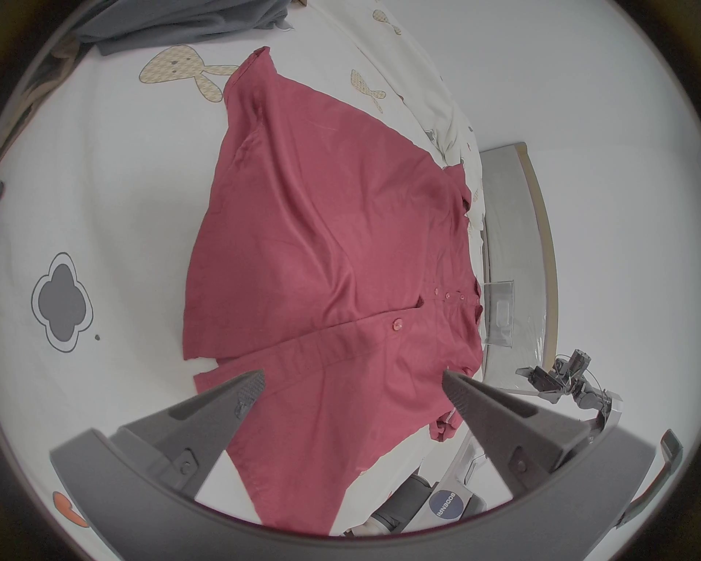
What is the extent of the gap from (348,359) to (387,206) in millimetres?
171

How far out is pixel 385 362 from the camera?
0.645ft

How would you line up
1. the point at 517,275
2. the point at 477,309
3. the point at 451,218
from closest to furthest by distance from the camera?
the point at 451,218 → the point at 477,309 → the point at 517,275

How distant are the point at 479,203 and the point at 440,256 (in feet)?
1.536

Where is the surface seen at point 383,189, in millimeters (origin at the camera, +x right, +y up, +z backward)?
(38, 108, -207)

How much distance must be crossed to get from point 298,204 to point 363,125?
5.62 inches

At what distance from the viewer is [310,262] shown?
0.138 metres

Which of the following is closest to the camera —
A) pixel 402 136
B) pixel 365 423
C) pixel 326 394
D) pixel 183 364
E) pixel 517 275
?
pixel 183 364

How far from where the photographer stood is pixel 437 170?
26.6 centimetres

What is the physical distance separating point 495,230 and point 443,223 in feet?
2.996

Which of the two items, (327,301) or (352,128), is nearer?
(327,301)

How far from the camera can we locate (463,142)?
424 mm

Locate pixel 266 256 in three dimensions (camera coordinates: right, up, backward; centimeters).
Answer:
(-5.1, 1.5, -10.9)

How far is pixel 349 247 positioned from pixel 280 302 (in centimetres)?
8.2

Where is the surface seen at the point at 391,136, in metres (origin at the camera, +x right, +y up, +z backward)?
(0.053, 0.186, -0.202)

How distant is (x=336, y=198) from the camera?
0.519 feet

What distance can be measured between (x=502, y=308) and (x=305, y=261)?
2.180ft

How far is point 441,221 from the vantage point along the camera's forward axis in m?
0.326

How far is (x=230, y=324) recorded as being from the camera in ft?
0.307

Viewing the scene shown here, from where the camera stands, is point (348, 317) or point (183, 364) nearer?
point (183, 364)

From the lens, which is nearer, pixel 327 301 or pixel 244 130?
pixel 244 130

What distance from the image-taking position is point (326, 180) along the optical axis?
150 mm

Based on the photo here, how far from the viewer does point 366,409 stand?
0.169 m
